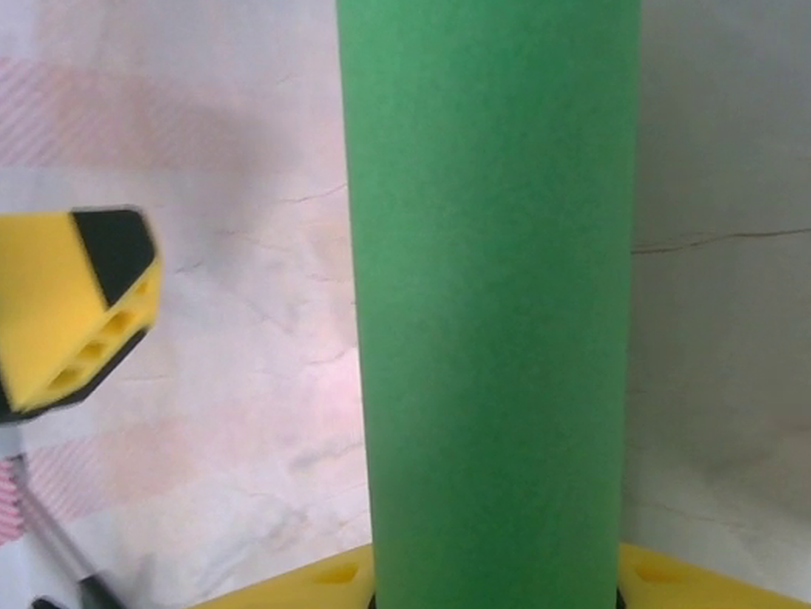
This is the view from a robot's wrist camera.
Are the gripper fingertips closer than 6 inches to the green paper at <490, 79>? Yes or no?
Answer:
Yes
